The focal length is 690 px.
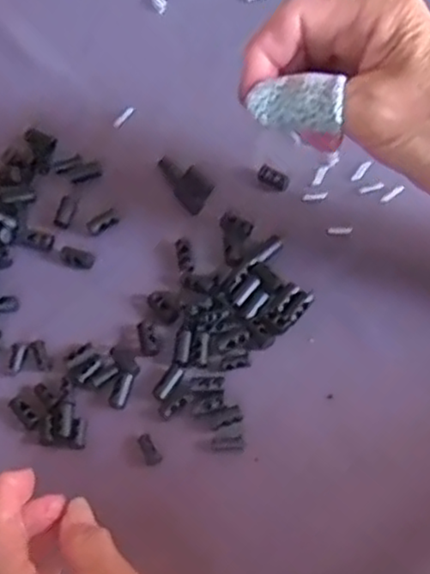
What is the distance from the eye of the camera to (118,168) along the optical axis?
43.6cm

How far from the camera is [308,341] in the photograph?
368mm

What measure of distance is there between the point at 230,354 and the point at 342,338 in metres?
0.061

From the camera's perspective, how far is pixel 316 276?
15.11 inches

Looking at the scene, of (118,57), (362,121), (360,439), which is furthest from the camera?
(118,57)

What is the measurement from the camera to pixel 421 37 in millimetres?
307

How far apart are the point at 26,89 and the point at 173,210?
139 mm

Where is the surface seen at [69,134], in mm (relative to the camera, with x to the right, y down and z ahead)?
(-88, -90, 453)

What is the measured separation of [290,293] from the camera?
0.381 metres

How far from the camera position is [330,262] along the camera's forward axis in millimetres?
388

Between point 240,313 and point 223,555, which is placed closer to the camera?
point 223,555

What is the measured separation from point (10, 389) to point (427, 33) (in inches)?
10.41

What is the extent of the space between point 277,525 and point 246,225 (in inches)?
6.77

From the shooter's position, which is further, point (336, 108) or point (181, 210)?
point (181, 210)

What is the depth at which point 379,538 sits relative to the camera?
329mm

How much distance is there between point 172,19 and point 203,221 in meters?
0.166

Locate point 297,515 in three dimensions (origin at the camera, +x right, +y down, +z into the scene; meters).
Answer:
(0.042, 0.116, 0.331)

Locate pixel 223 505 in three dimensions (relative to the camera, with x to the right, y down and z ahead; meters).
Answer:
(0.004, 0.109, 0.329)

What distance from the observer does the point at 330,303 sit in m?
0.376

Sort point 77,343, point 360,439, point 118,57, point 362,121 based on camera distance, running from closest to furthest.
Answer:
point 362,121
point 360,439
point 77,343
point 118,57

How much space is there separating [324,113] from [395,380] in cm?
13.8

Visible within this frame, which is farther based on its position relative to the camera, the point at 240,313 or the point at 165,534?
the point at 240,313

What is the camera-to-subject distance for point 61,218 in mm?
421
